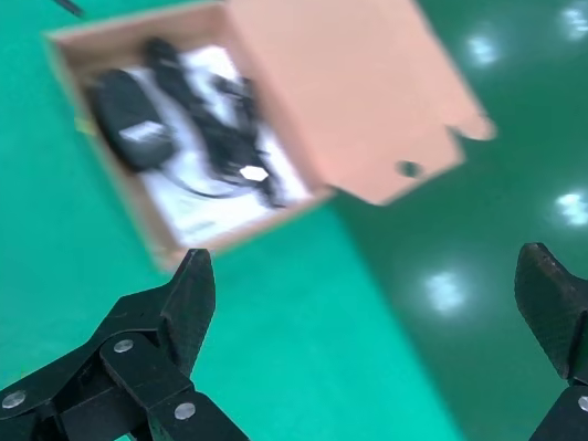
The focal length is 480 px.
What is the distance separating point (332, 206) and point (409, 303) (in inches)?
5.74

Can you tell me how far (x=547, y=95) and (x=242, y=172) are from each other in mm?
460

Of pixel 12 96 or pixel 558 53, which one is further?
pixel 558 53

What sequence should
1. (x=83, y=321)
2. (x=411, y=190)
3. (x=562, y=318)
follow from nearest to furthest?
(x=562, y=318)
(x=83, y=321)
(x=411, y=190)

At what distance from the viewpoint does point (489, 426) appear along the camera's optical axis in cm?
53.4

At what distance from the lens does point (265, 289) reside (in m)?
0.51

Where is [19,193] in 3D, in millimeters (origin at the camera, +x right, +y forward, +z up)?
(-251, 463, 24)

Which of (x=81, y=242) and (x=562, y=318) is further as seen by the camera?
(x=81, y=242)

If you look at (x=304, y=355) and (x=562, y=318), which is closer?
(x=562, y=318)

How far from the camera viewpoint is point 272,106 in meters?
0.55

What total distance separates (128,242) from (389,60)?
1.147 ft

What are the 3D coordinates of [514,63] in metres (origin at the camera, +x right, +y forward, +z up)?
(0.318, 0.676, 0.227)

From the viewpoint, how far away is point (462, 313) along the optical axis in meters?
0.57

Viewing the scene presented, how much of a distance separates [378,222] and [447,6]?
0.35 meters

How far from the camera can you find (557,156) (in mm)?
666

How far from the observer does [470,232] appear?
619mm

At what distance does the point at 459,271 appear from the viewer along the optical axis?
1.943 ft

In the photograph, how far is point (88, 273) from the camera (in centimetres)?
45.8

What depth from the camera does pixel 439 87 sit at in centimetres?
56.8

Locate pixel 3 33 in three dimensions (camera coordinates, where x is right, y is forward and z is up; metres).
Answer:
(-0.290, 0.512, 0.187)

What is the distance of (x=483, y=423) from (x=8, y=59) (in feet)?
2.10

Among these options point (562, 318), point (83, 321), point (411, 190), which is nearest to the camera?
point (562, 318)

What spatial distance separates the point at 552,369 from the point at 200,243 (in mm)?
469
